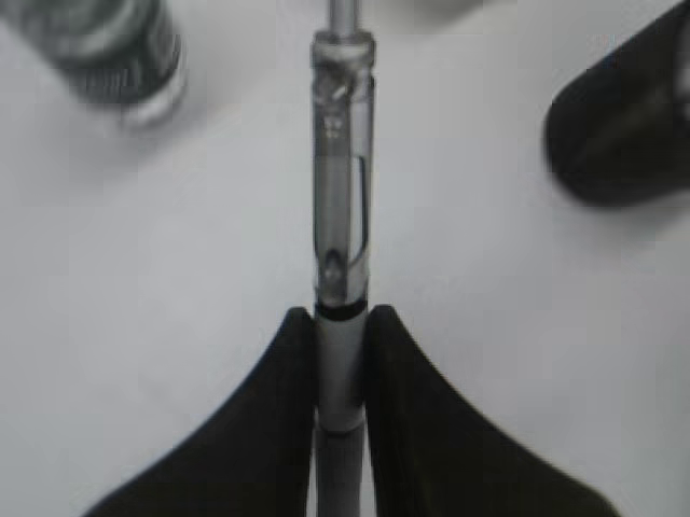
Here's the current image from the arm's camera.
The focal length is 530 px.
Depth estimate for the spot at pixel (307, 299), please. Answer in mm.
275 mm
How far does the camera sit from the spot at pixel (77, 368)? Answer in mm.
260 mm
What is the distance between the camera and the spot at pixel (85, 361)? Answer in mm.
261 mm
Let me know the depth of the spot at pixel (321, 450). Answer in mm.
125 mm
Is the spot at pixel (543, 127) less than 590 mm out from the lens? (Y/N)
Y
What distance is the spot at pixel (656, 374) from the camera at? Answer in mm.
294 mm
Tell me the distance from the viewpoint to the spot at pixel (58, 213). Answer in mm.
263 mm
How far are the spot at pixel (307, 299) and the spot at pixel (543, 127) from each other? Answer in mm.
159 mm
